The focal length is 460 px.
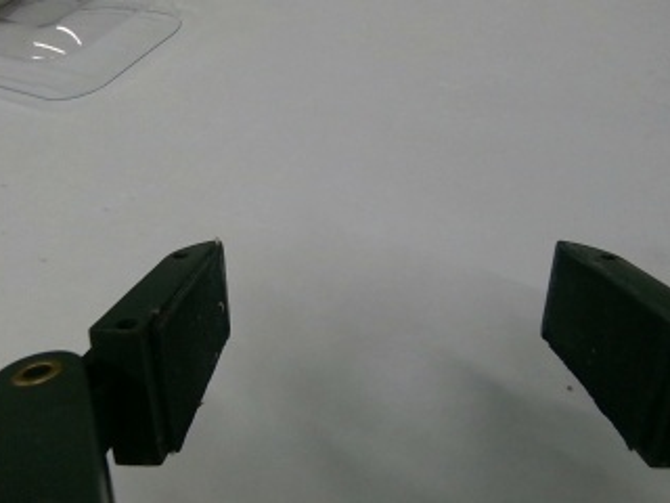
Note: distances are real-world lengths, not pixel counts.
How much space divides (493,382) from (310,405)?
5.7cm

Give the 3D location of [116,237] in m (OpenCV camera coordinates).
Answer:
(-0.091, -0.006, 0.191)

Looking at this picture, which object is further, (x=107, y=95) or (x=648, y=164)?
(x=107, y=95)

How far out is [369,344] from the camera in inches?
5.96

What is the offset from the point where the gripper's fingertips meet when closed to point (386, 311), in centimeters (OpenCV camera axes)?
(0.6, 1.4, 4.6)

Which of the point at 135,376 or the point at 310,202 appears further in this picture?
the point at 310,202

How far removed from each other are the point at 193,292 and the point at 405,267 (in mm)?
101

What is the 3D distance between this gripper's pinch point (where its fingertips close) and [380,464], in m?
0.056

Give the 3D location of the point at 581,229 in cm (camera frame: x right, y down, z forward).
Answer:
(9.5, -0.8, 17.2)

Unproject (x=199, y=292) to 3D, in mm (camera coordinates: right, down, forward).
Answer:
(-25, 8, 85)

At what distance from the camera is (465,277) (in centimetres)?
16.4

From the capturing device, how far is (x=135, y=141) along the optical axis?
23.1 centimetres

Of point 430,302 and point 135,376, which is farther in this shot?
point 430,302

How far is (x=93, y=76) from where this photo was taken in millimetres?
273

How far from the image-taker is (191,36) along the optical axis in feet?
0.961

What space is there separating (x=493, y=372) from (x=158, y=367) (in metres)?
0.107

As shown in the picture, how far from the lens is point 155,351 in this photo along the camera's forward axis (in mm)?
69

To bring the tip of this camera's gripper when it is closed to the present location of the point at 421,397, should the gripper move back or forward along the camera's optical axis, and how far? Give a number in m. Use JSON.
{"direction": "forward", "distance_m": 0.027}

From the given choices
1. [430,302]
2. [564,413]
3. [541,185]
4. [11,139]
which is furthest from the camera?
[11,139]

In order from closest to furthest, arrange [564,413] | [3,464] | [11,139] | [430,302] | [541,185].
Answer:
[3,464]
[564,413]
[430,302]
[541,185]
[11,139]

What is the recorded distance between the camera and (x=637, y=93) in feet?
0.720

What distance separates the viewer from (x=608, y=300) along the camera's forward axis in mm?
81

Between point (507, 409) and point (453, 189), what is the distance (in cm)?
9.3

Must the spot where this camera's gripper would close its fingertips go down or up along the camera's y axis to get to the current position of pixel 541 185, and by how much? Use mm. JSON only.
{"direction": "up", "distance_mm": 34}

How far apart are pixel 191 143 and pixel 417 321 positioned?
14.4cm

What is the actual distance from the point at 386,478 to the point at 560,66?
0.737 ft

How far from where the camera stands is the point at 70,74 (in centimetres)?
27.6
